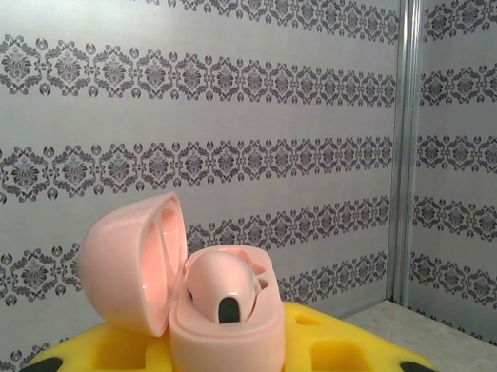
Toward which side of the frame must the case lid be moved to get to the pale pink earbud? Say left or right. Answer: right
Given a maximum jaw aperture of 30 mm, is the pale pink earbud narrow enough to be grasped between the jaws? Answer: yes
